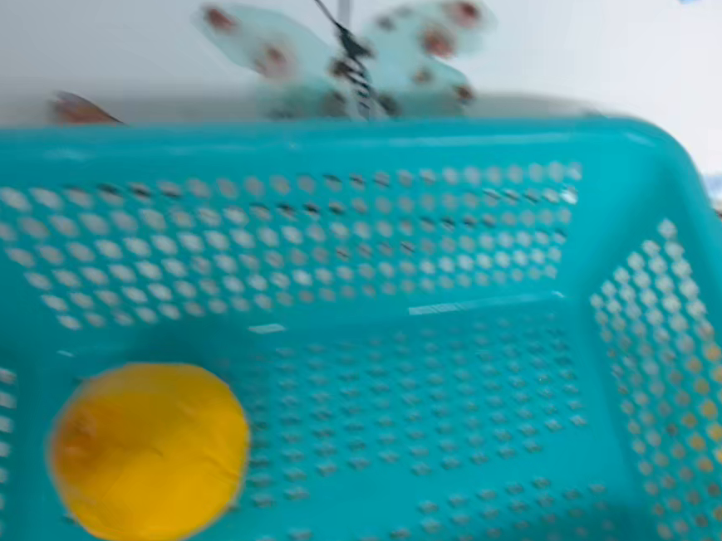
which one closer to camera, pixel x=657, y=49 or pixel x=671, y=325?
pixel x=671, y=325
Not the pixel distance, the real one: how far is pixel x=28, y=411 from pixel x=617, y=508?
0.290 m
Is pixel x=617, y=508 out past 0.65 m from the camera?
no
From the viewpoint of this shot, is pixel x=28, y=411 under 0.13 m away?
no
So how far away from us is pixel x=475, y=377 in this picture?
0.308 m
